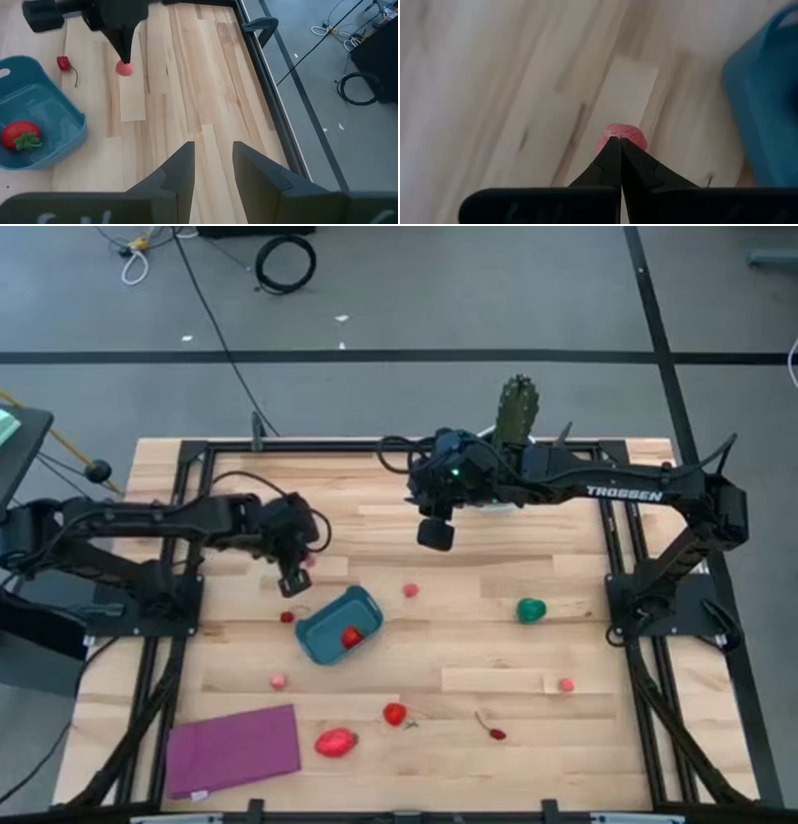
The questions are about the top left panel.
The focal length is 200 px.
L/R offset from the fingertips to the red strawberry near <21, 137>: Left: 24.5 cm.
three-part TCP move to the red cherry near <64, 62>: Left: 24.2 cm, up: 1.7 cm, forward: 25.8 cm.
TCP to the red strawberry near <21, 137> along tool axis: 14.2 cm.
